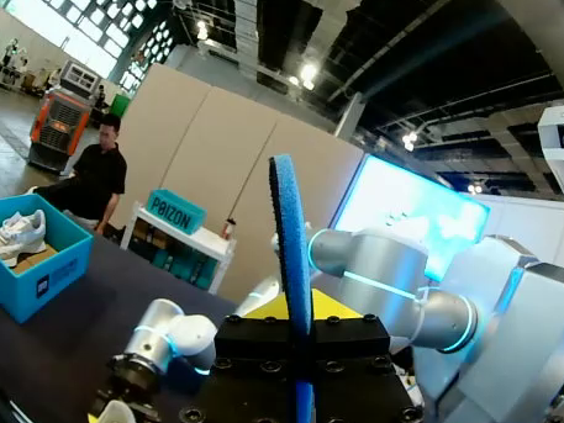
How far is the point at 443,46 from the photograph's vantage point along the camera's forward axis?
3276 mm

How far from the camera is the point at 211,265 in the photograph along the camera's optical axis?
6.177 ft

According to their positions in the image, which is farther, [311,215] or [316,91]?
[316,91]

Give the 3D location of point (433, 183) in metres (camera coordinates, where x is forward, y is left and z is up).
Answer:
(1.631, -1.080, 0.189)

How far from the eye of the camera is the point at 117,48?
508.5cm

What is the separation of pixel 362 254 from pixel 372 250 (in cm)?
1.7

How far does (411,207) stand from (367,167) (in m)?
0.472

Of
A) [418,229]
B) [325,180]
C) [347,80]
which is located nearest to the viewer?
[418,229]

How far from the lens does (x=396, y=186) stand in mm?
1786

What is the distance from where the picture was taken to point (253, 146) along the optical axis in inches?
87.38

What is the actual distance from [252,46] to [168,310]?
7.356 metres

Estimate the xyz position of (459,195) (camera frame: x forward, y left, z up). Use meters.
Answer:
(1.523, -1.240, 0.092)

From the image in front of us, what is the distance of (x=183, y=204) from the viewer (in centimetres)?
191.4

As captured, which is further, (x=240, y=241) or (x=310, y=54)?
(x=310, y=54)

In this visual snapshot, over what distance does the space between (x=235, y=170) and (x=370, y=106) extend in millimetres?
5937

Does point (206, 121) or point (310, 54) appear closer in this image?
point (206, 121)

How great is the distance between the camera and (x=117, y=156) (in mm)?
1773

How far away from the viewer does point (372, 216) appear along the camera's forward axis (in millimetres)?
1871

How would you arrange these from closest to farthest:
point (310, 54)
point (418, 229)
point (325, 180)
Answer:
1. point (418, 229)
2. point (325, 180)
3. point (310, 54)

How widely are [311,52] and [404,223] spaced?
531.2 centimetres

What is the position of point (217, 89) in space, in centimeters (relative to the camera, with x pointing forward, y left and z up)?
(222.2, 62.6, 113.6)

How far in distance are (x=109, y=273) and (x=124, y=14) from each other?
757.6cm

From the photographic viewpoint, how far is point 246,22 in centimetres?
523.1
